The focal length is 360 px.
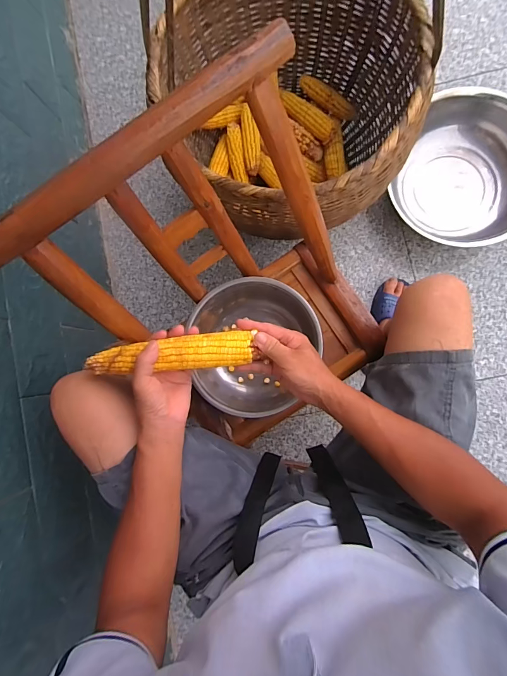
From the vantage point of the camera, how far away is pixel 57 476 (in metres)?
0.618

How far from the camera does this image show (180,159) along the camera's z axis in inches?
15.39

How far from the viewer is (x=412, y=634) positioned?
27.1 cm

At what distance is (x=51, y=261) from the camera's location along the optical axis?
0.397 metres

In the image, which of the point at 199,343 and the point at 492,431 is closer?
the point at 199,343

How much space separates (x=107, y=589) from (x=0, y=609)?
19.3 centimetres

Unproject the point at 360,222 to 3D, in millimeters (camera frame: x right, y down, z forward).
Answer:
(289, -313, 964)

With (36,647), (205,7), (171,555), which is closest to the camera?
(171,555)

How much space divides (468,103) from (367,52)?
0.271m

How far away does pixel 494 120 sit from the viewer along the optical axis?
0.836 meters

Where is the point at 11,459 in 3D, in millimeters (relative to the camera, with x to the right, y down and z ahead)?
(-362, 182, 532)

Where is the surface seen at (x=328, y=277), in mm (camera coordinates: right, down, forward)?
(131, -106, 622)

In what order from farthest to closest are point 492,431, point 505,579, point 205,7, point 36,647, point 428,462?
point 492,431 → point 205,7 → point 36,647 → point 428,462 → point 505,579

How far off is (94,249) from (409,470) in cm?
91.2

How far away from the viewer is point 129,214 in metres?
0.408

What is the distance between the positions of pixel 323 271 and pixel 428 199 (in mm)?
556

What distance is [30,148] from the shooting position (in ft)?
2.482

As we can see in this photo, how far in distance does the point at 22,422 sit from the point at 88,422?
179 mm

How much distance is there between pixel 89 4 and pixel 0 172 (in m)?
0.874

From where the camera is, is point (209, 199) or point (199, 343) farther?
point (199, 343)

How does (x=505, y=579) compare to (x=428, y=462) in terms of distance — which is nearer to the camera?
(x=505, y=579)

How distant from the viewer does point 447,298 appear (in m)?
0.454

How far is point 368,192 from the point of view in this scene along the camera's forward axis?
0.644 meters
